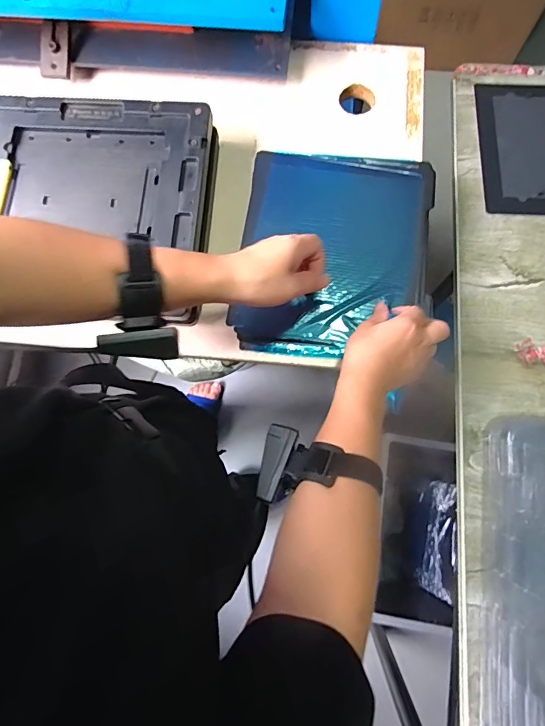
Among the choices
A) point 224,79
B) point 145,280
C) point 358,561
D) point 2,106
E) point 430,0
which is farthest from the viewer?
point 430,0

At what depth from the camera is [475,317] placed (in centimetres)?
56.0

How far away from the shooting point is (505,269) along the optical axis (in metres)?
0.56

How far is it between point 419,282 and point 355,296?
0.08 metres

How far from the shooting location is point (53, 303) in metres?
0.33

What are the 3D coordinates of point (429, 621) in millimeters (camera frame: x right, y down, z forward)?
(339, 542, 929)

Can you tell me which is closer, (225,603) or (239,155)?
(225,603)

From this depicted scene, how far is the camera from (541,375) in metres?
0.54

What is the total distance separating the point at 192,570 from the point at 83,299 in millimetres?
251

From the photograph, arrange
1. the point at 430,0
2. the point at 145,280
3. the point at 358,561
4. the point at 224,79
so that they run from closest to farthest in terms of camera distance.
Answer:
the point at 358,561 → the point at 145,280 → the point at 224,79 → the point at 430,0

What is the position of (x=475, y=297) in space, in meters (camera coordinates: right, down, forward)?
(0.289, -0.096, 0.563)

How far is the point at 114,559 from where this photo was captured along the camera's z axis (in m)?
0.39

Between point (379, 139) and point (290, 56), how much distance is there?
0.608ft

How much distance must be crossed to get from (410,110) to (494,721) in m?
0.74

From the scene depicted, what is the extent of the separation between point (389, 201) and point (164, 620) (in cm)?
49.0

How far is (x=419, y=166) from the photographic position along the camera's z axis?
50.6 centimetres

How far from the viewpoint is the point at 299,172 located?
513 mm

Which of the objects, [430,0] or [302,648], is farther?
[430,0]

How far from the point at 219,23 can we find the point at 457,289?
46.0 centimetres

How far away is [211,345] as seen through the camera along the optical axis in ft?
1.70

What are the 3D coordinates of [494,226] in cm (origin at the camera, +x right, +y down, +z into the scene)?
(33.0, -20.6, 57.6)

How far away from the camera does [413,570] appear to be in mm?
1040

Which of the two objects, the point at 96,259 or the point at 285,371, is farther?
the point at 285,371
